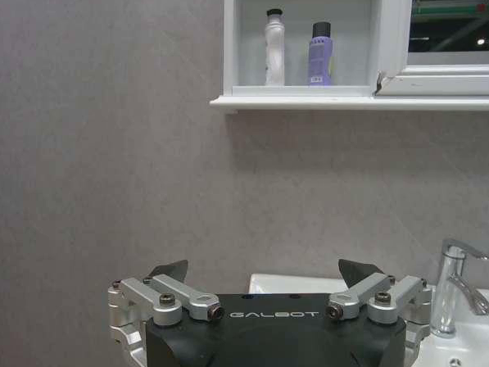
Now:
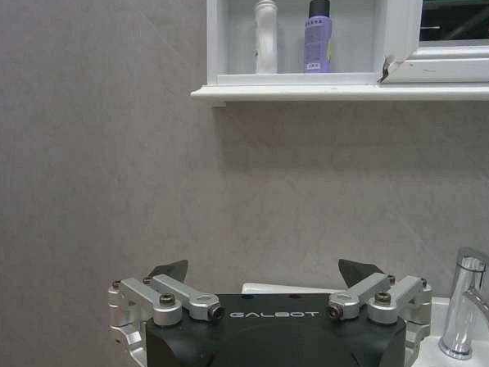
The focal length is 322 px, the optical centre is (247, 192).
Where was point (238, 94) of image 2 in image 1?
[252, 103]
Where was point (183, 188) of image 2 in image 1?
[196, 188]
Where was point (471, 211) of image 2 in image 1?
[454, 208]
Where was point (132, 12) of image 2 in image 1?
[153, 29]
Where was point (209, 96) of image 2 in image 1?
[225, 105]
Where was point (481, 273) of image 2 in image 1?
[462, 260]
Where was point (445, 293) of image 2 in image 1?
[433, 280]
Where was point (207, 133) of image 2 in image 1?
[220, 138]
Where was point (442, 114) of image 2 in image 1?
[428, 122]
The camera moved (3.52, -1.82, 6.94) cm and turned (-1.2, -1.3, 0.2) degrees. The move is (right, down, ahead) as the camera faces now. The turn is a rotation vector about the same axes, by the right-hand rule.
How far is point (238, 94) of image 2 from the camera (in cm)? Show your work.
In image 1: (252, 103)
Lens distortion: small
Without the rotation = (252, 103) rotated by (1.2, 1.3, -0.2) degrees = (259, 96)
Disparity in x = 259 - 238 = 21 px
Pixels from centre = 259 - 247 = 12 px
Depth = (focal length × move right - pixels from centre × move ahead) / disparity = (322 × 3.52 - 12 × 6.94) / 21 = (1133.44 - 83.28) / 21 = 1050.16 / 21 = 50.0 cm
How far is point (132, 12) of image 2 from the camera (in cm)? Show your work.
In image 1: (153, 29)
Lens distortion: small
Without the rotation = (153, 29) rotated by (1.2, 1.3, -0.2) degrees = (159, 22)
Disparity in x = 159 - 132 = 27 px
Pixels from centre = 159 - 247 = -88 px
Depth = (focal length × move right - pixels from centre × move ahead) / disparity = (322 × 3.52 - (-88) × 6.94) / 27 = (1133.44 - (-610.72)) / 27 = 1744.16 / 27 = 64.6 cm
